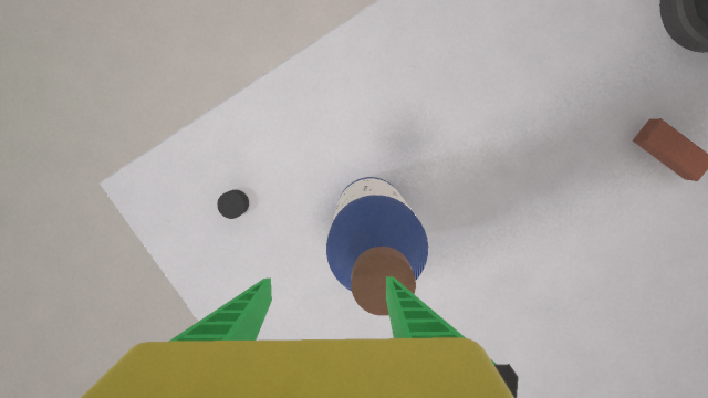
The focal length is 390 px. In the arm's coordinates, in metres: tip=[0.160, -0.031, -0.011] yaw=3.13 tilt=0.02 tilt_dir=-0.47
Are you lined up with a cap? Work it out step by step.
Cap: pixel (232, 203)
Spot straight below the gripper: (335, 251)
Offset right in the picture ~ -0.100 m
Offset up in the picture ~ 0.006 m
Picture right, in the arm's axes = (cos(yaw), sin(yaw)) = (cos(3.13), sin(3.13)) = (-1.000, 0.012)
Picture up, in the arm's axes = (-sin(yaw), cos(yaw)) = (-0.012, -1.000)
Move = offset right * picture right + offset up * picture up = -0.100 * (-1.000, 0.012) + 0.006 * (-0.012, -1.000) = (0.100, -0.007) m
Target = tip + move = (0.160, -0.031) + (0.100, -0.007) = (0.260, -0.038) m
Length of the move = sqrt(0.100**2 + (-0.007)**2) = 0.100 m
Lined up (within 0.02 m)? 0.100 >= 0.02, so no
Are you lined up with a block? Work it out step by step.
Block: pixel (673, 149)
Spot straight below the gripper: (335, 251)
Offset right in the picture ~ 0.287 m
Offset up in the picture ~ 0.050 m
Picture right, in the arm's axes = (cos(yaw), sin(yaw)) = (cos(3.13), sin(3.13)) = (-1.000, 0.012)
Picture up, in the arm's axes = (-sin(yaw), cos(yaw)) = (-0.012, -1.000)
Move = offset right * picture right + offset up * picture up = 0.287 * (-1.000, 0.012) + 0.050 * (-0.012, -1.000) = (-0.288, -0.047) m
Target = tip + move = (0.160, -0.031) + (-0.288, -0.047) = (-0.128, -0.078) m
Length of the move = sqrt((-0.288)**2 + (-0.047)**2) = 0.292 m
Lined up (within 0.02 m)? 0.292 >= 0.02, so no
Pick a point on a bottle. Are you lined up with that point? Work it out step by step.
Bottle: pixel (373, 231)
Spot straight below the gripper: (335, 251)
Offset right in the picture ~ 0.021 m
Offset up in the picture ~ 0.014 m
Picture right, in the arm's axes = (cos(yaw), sin(yaw)) = (cos(3.13), sin(3.13)) = (-1.000, 0.012)
Picture up, in the arm's axes = (-sin(yaw), cos(yaw)) = (-0.012, -1.000)
Move = offset right * picture right + offset up * picture up = 0.021 * (-1.000, 0.012) + 0.014 * (-0.012, -1.000) = (-0.021, -0.014) m
Target = tip + move = (0.160, -0.031) + (-0.021, -0.014) = (0.139, -0.045) m
Length of the move = sqrt((-0.021)**2 + (-0.014)**2) = 0.025 m
Lined up (within 0.02 m)? 0.025 >= 0.02, so no
